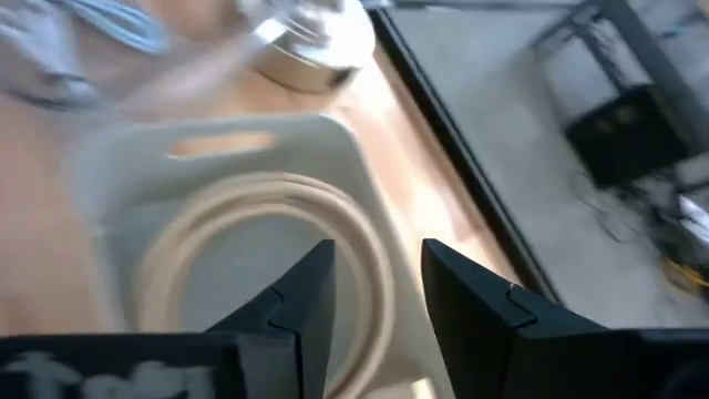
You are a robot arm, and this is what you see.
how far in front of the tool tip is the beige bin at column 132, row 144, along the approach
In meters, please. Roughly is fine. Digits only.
0.06
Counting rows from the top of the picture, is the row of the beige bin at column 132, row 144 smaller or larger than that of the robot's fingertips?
smaller
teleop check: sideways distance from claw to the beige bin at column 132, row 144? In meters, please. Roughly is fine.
left by 0.11
